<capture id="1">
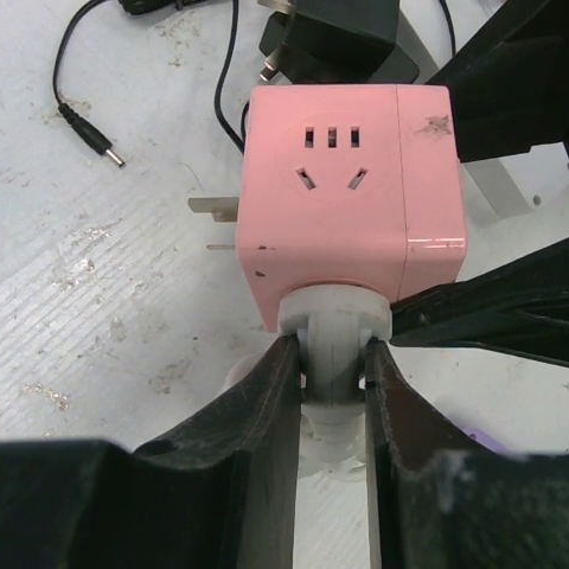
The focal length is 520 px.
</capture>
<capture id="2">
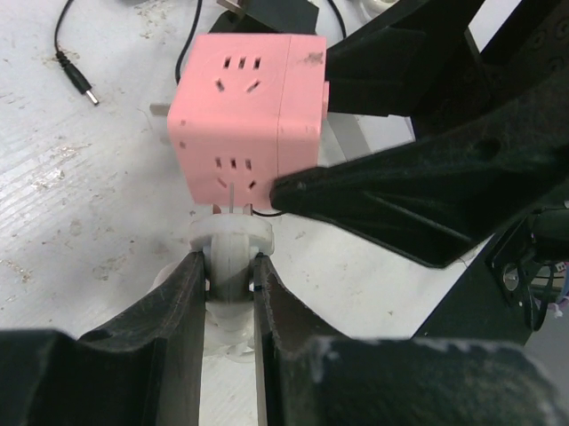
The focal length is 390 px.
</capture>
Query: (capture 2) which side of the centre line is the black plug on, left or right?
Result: left
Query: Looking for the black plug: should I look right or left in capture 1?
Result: left
